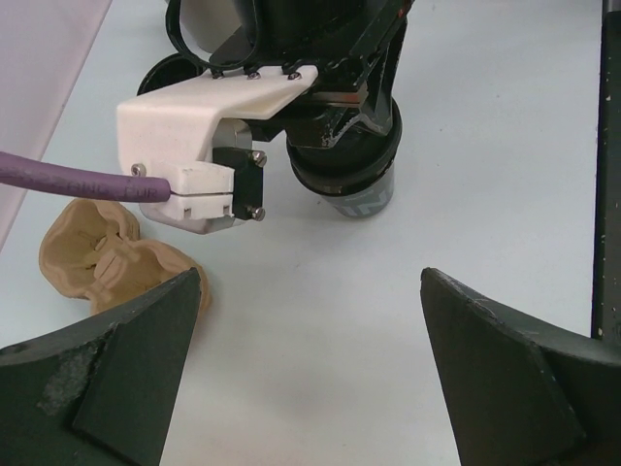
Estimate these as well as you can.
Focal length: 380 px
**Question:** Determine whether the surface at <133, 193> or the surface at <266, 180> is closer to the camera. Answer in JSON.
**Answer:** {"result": "surface at <133, 193>"}

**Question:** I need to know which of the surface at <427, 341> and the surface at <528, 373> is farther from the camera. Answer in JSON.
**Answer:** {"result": "surface at <427, 341>"}

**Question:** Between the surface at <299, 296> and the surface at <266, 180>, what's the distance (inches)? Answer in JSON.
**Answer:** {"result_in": 5.5}

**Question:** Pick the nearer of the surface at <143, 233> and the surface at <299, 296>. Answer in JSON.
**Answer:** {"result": "surface at <299, 296>"}

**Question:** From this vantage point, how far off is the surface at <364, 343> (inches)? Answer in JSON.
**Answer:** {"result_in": 13.4}

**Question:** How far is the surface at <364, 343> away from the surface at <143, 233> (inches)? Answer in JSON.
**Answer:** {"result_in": 11.6}

